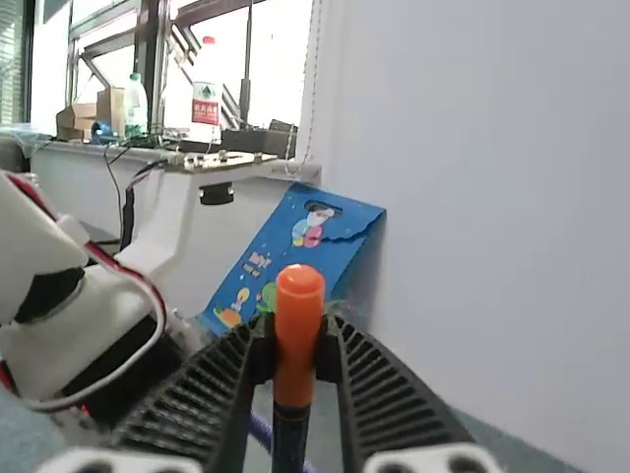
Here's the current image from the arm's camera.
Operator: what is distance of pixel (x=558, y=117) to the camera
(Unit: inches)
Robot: Depth: 18.1 inches.
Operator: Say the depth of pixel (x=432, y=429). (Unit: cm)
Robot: The depth is 8.2 centimetres.
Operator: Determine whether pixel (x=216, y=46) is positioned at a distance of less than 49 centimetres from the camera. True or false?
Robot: False.
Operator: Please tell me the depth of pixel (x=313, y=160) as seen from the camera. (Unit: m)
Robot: About 0.703 metres from the camera.
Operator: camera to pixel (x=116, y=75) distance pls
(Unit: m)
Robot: Approximately 1.790 metres.
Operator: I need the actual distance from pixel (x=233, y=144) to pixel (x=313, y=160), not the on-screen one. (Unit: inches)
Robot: approx 9.0 inches
